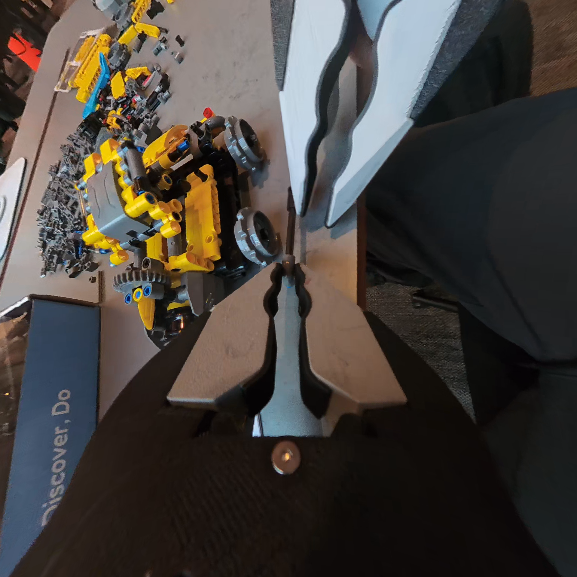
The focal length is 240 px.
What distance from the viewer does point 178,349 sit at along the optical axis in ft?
0.26

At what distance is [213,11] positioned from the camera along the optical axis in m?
0.28

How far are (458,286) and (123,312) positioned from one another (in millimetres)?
343

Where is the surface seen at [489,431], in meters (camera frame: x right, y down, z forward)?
(0.196, 0.140, 0.236)

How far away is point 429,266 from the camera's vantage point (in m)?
0.26

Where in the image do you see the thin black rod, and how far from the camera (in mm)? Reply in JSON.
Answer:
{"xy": [290, 230], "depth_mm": 154}

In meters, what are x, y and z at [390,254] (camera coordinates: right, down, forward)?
(0.137, -0.045, 0.324)

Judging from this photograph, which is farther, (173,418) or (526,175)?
(526,175)

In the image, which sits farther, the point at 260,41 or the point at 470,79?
the point at 470,79

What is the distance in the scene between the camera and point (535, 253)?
0.19 meters

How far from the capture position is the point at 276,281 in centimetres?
11.9

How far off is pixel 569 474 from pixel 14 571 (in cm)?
30.4

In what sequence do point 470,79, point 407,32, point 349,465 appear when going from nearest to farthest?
1. point 349,465
2. point 407,32
3. point 470,79

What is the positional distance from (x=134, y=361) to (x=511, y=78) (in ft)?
2.39

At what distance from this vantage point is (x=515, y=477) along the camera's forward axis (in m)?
0.20

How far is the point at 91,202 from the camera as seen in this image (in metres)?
0.14

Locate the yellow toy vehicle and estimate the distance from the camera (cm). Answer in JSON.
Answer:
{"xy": [175, 212], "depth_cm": 14.1}

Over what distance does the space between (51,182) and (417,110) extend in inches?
20.35

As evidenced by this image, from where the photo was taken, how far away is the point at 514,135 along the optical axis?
0.21m

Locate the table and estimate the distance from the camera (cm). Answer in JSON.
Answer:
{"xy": [234, 62], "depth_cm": 24.7}
